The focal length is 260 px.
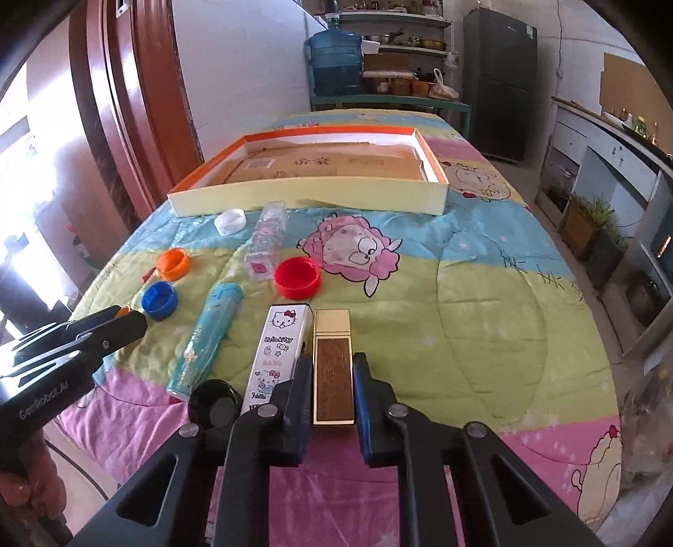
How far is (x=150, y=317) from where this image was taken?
0.522ft

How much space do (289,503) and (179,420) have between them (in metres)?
0.07

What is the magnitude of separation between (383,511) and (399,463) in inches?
1.82

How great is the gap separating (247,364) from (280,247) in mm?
97

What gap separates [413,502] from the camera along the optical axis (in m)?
0.04

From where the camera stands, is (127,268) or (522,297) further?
(127,268)

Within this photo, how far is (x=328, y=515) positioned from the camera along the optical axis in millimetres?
82

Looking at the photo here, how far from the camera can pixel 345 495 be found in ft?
0.29

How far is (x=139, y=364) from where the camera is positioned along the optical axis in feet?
0.45

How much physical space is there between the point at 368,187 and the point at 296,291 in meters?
0.12

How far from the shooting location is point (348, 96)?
993 millimetres

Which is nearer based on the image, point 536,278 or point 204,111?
point 536,278

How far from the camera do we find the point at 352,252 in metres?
0.19

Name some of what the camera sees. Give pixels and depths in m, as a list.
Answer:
- black cap (213, 405): 0.121 m
- white Hello Kitty lighter (276, 358): 0.127 m
- gold lighter (332, 373): 0.111 m

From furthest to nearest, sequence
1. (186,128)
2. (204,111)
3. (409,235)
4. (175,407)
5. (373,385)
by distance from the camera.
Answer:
(204,111) → (186,128) → (409,235) → (175,407) → (373,385)

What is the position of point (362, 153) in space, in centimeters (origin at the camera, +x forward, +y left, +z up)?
(32.9, -4.0, 20.0)

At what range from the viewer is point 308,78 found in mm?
937

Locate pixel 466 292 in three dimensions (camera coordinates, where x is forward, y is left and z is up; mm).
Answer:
(159, -90, 1)
